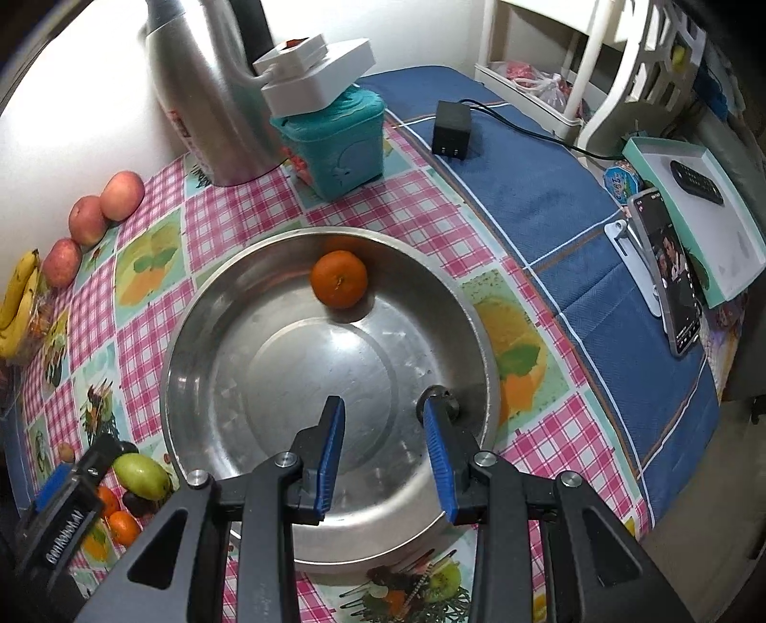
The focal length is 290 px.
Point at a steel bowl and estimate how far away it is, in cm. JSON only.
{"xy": [256, 355], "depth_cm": 21.0}
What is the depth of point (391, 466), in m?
0.182
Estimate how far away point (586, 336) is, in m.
0.201
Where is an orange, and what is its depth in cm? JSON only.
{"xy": [339, 275], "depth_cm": 19.0}
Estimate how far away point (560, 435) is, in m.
0.178
